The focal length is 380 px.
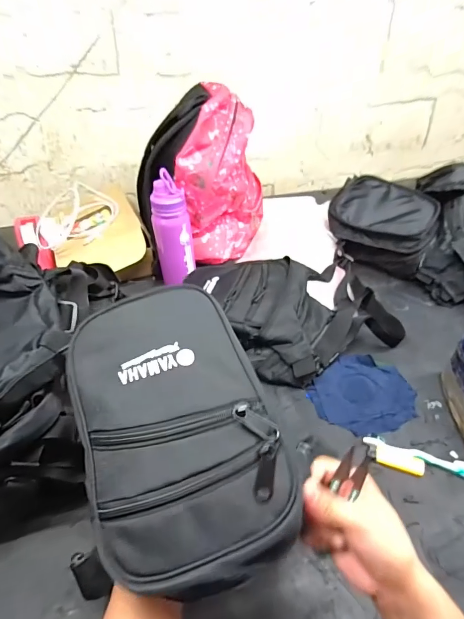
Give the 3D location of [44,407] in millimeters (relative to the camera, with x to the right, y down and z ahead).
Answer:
(-206, 110, 418)

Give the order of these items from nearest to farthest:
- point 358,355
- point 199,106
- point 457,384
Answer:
point 457,384
point 358,355
point 199,106

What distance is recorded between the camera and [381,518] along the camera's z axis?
27.4cm

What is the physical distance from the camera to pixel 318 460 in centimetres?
29.6

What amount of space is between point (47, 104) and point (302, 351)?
969 mm

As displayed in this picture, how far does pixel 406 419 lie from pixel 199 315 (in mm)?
443

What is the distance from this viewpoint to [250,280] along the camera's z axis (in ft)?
2.41

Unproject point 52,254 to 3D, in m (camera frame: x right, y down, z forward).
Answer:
(-0.403, -0.118, 0.893)

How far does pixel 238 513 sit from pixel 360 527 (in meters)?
0.10

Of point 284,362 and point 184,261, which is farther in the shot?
point 184,261

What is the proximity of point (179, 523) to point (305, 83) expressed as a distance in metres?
1.29

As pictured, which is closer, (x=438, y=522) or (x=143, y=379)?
(x=143, y=379)

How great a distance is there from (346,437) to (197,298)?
0.37m

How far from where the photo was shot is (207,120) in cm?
78.8

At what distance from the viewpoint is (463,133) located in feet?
4.61

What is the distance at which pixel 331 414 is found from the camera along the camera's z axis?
0.60 metres

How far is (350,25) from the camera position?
1142mm

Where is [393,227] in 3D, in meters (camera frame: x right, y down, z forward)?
(0.368, -0.183, 0.858)

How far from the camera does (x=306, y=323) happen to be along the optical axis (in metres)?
0.71

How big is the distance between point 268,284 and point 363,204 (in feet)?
1.23

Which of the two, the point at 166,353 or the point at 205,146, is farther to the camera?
the point at 205,146

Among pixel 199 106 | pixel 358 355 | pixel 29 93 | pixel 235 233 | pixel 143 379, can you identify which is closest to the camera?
pixel 143 379

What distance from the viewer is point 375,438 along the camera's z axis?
0.55 m
